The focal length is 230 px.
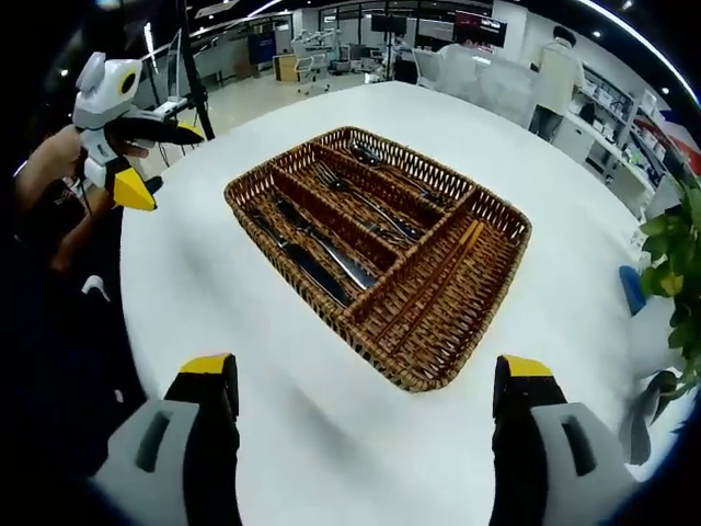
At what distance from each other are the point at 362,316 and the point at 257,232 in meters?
0.135

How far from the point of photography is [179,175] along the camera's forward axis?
40.1cm

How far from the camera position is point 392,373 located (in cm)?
15.3

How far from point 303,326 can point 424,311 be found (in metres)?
0.122

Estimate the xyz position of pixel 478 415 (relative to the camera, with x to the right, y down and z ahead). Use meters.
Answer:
(0.110, 0.153, 0.162)

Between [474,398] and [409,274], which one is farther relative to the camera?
[409,274]

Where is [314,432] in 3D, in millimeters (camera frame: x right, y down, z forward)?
(-43, 157, 158)

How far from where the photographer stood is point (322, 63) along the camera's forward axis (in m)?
2.928

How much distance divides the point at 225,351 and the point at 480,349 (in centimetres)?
26.7

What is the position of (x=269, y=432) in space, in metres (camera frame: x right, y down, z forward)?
(-0.086, 0.163, 0.154)

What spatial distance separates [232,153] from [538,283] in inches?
24.66

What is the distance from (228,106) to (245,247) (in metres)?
4.352

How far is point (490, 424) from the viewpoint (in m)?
0.154

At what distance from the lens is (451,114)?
1.903 feet

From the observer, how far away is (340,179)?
0.344 m

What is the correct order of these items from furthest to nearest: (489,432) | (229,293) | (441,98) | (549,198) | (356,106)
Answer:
1. (441,98)
2. (356,106)
3. (549,198)
4. (229,293)
5. (489,432)

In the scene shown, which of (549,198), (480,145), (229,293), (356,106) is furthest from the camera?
(356,106)

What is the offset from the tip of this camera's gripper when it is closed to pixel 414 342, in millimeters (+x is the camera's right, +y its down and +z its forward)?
(37, 27, 79)

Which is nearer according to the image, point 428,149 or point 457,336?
point 457,336

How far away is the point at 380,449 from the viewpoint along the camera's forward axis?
0.149 metres

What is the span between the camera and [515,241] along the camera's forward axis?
268mm

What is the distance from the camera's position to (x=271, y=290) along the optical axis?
0.241 m

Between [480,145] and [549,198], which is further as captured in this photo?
[480,145]

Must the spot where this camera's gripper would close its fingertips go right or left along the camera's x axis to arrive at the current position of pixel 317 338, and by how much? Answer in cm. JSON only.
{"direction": "left", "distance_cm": 5.6}

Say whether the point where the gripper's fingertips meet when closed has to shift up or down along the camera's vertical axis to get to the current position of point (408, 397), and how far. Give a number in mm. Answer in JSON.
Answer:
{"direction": "down", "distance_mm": 73}

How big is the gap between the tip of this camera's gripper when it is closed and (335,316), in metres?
0.057

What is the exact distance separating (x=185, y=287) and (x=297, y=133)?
0.409m
